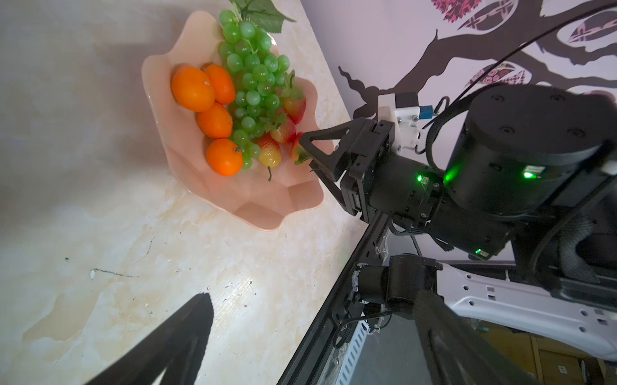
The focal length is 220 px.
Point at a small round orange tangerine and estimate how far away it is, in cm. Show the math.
Pixel: (215, 122)
Endpoints: (203, 132), (229, 114)
Apparent size = √((229 − 203)² + (132 − 114)²) = 32 px
Physical size ≈ 3.6 cm
Depth = focal length × physical size / apparent size = 220 × 3.6 / 32 = 24.8 cm
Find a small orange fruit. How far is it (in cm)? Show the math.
Pixel: (191, 83)
Endpoints: (184, 107), (202, 71)
Apparent size = √((202 − 184)² + (107 − 71)²) = 40 px
Physical size ≈ 3.9 cm
Depth = focal length × physical size / apparent size = 220 × 3.9 / 40 = 21.4 cm
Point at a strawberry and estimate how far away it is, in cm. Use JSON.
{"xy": [271, 157], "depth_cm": 30.3}
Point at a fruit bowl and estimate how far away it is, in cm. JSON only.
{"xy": [260, 201], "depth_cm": 28.3}
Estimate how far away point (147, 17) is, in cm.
25.6
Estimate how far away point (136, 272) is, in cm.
20.4
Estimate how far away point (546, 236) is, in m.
0.144
